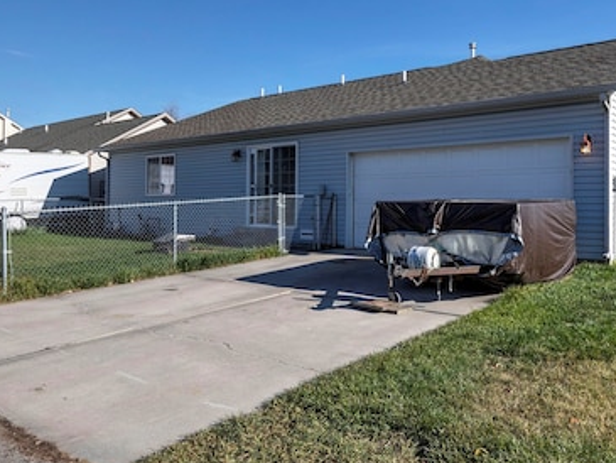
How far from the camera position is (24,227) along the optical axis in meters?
17.9

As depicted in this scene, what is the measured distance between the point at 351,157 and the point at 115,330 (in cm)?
729

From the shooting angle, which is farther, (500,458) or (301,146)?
(301,146)

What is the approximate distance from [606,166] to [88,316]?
301 inches

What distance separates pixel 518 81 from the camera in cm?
1014

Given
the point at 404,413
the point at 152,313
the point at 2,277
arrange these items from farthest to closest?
the point at 2,277 > the point at 152,313 > the point at 404,413

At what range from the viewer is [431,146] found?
422 inches

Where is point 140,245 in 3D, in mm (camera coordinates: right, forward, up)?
(-4205, 14760, -325)

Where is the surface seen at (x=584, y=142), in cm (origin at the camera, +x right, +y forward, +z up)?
(445, 854, 142)

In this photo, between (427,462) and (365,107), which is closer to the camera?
(427,462)

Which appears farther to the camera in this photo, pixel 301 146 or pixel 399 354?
pixel 301 146

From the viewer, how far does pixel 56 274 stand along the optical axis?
9398 mm

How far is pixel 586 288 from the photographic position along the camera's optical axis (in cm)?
701

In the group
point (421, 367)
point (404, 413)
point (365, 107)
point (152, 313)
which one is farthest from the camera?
point (365, 107)

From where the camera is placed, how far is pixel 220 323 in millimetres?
6318

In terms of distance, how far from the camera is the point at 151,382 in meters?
4.54

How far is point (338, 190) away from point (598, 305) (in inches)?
279

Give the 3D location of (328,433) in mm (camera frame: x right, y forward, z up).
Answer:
(132, 3434, -1191)

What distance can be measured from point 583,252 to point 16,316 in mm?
8155

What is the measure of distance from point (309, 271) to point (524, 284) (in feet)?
12.1

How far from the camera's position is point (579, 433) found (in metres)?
3.24

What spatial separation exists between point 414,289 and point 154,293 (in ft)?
12.0

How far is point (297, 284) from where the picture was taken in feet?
27.8
